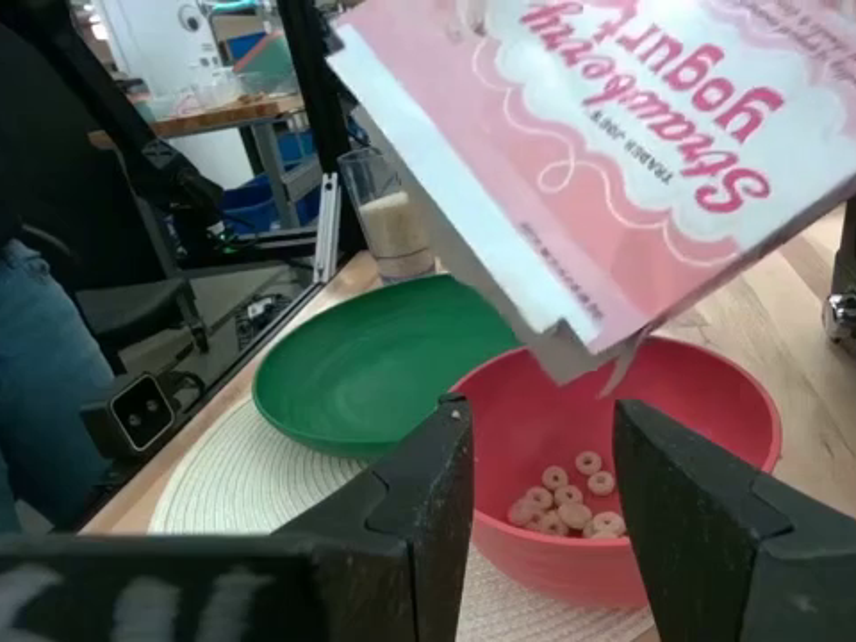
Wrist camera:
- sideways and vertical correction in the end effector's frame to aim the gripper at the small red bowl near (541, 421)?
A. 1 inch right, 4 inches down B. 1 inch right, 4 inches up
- A
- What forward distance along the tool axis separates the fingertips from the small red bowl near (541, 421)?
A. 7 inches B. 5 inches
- A
